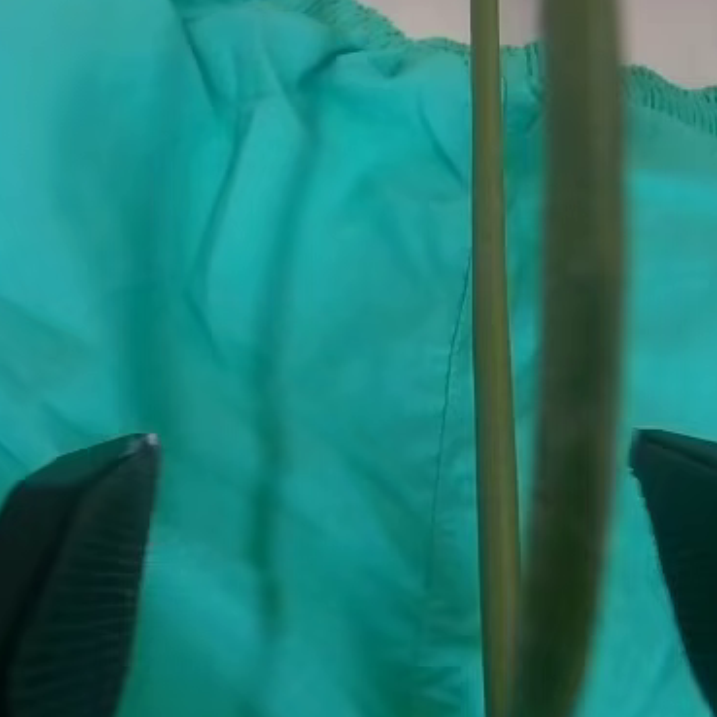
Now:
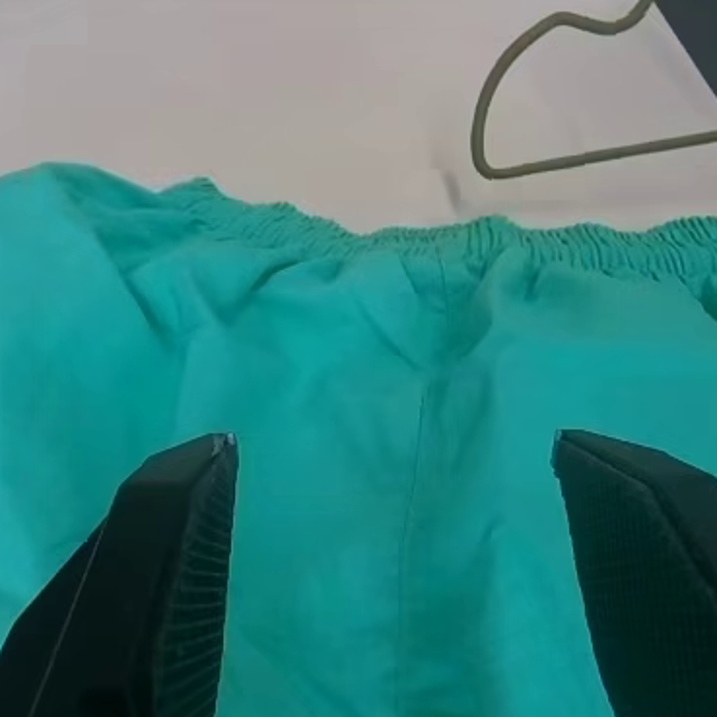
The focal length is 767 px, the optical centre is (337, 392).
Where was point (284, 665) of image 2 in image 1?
[330, 439]
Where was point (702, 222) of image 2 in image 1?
out of view
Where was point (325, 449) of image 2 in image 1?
[373, 246]
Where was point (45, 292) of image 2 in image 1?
[103, 27]
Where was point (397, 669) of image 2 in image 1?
[437, 454]
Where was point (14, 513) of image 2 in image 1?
[71, 257]
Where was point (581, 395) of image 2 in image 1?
[643, 230]
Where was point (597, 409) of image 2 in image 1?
[655, 245]
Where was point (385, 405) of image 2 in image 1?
[435, 212]
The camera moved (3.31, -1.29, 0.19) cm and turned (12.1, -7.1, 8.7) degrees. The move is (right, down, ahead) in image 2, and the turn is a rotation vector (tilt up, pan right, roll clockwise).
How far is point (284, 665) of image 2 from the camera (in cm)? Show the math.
Match in image 1: (330, 439)
Lens distortion: small
Corrected for the turn = (330, 439) rotated by (-12.1, 7.1, -8.7) degrees = (447, 600)
Disparity in x = 447 - 284 = 163 px
Pixels from centre = 447 - 337 = 110 px
Depth = (focal length * move right - pixels from centre * move ahead) / disparity = (767 * 3.31 - 110 * 0.19) / 163 = (2538.77 - 20.9) / 163 = 2517.87 / 163 = 15.4 cm
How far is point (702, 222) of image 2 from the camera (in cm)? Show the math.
Match in image 1: out of view, so can't triangulate
Depth ~ 24.9 cm
